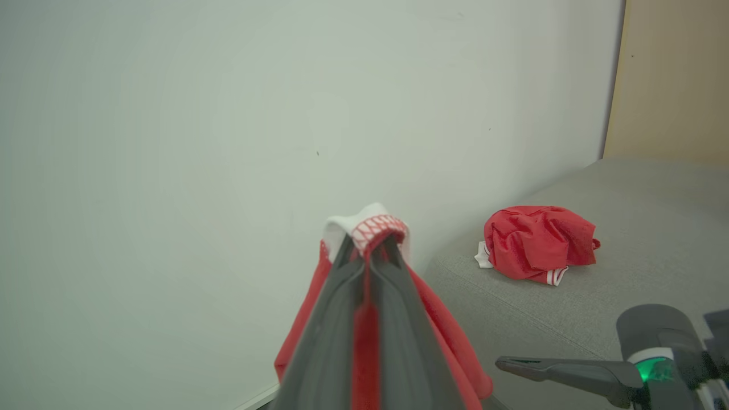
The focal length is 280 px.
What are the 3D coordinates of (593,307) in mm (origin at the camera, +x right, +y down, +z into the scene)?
(367, 149, 434)

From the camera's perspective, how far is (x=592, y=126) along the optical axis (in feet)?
3.970

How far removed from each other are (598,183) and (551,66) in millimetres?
430

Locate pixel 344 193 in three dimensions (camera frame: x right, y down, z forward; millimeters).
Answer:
(-51, -51, 631)

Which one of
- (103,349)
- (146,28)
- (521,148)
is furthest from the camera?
(521,148)

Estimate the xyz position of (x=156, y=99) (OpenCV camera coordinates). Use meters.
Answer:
(-0.325, -0.180, 0.409)

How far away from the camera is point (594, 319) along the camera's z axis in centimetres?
41.9

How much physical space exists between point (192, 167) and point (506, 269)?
0.590m

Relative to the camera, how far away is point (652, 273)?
1.515ft

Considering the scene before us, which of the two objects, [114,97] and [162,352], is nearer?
[114,97]

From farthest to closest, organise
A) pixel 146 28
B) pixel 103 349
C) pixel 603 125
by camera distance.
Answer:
pixel 603 125
pixel 103 349
pixel 146 28

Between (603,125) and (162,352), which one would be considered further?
(603,125)

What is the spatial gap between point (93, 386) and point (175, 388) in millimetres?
137

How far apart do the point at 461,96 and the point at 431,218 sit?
345mm

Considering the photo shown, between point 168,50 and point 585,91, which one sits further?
point 585,91

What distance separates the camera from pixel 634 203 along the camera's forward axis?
674 millimetres

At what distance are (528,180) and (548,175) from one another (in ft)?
0.484

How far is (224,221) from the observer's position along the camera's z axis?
0.509 m

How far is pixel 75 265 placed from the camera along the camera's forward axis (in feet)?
1.325

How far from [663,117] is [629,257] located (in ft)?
2.706

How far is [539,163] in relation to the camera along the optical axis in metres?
1.050

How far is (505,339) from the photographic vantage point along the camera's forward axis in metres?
0.489

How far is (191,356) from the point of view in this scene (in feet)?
1.759
